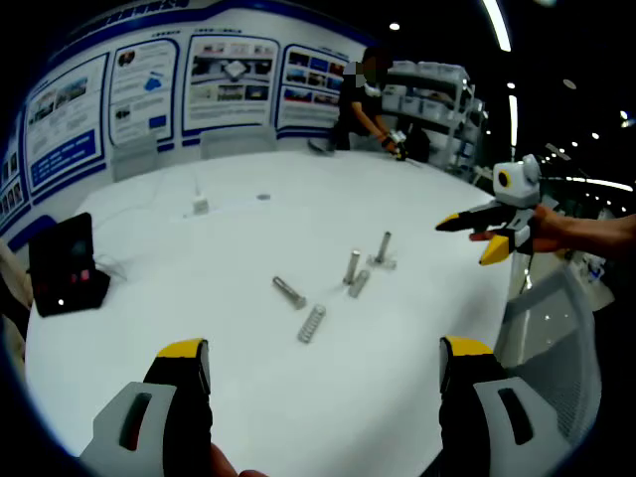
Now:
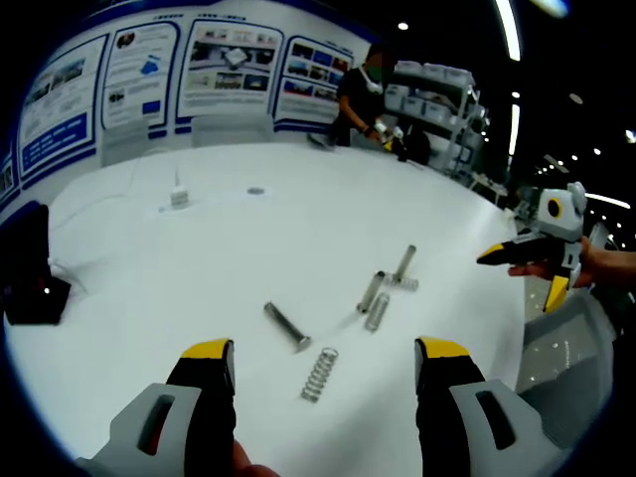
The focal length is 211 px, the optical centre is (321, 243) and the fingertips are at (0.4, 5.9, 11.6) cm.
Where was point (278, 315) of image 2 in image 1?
[283, 285]
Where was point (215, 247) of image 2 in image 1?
[234, 242]
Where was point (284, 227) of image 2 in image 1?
[289, 224]
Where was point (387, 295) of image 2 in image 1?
[367, 272]
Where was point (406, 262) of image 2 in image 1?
[385, 246]
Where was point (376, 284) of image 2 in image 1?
[354, 260]
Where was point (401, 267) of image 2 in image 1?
[381, 251]
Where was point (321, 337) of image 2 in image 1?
[314, 299]
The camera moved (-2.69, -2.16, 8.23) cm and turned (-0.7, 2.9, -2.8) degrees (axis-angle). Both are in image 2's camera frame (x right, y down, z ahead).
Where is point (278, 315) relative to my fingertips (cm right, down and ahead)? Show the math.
In image 1: (283, 285)
Lens distortion: too large to triangulate
Depth: about 19.6 cm
Right of the camera: about -4.2 cm
Down from the camera: about 7.1 cm
Offset = (right, down, depth) - fingertips = (-4.2, 7.1, 19.6) - (0.4, 5.9, 11.6) = (-4.6, 1.2, 8.0) cm
Is that point where the fingertips would close? no
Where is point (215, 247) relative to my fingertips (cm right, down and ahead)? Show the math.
In image 1: (234, 242)
Lens distortion: too large to triangulate
Depth: about 26.9 cm
Right of the camera: about -14.8 cm
Down from the camera: about 0.6 cm
Offset = (right, down, depth) - fingertips = (-14.8, 0.6, 26.9) - (0.4, 5.9, 11.6) = (-15.2, -5.3, 15.3) cm
Is that point where the fingertips would close? no
